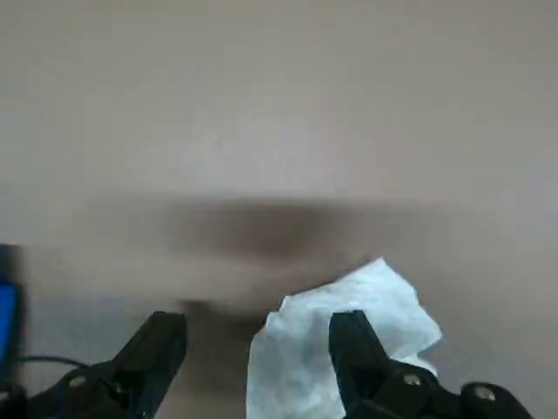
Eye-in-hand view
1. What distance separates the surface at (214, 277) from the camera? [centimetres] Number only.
18.3
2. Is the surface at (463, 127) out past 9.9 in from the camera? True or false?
False
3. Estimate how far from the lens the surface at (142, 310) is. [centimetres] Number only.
18.3
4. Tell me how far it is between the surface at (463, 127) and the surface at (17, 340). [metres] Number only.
0.269
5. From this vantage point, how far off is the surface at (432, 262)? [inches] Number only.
7.3
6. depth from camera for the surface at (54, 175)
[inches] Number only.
7.0
